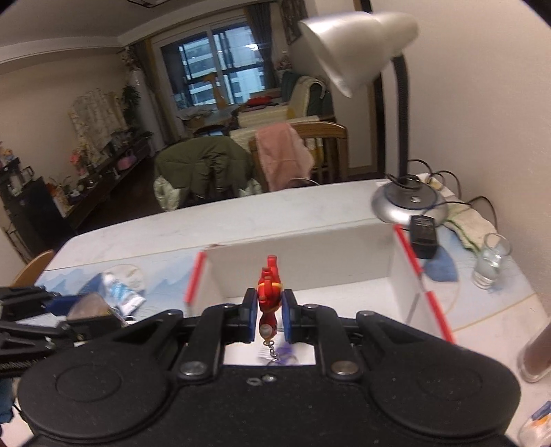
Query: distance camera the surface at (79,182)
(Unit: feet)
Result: approximately 8.7 feet
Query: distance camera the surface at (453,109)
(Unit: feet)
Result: approximately 1.7 feet
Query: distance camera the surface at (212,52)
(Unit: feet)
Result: approximately 12.6 feet
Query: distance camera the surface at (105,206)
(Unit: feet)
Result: approximately 10.1 feet
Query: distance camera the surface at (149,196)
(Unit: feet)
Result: approximately 9.8 feet
